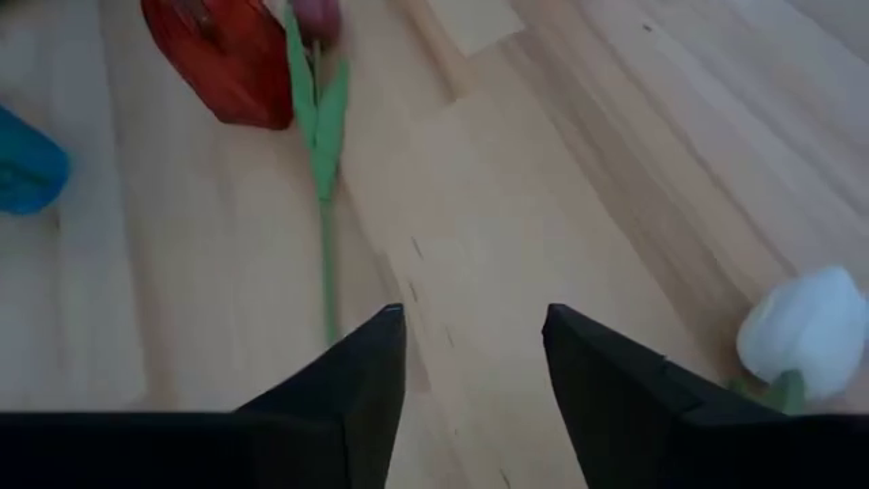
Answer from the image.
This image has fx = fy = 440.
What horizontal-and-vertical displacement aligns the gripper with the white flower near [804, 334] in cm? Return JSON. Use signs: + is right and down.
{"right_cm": 11.6, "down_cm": 2.6}
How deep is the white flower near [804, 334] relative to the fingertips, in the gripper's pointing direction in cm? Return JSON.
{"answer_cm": 3.5}
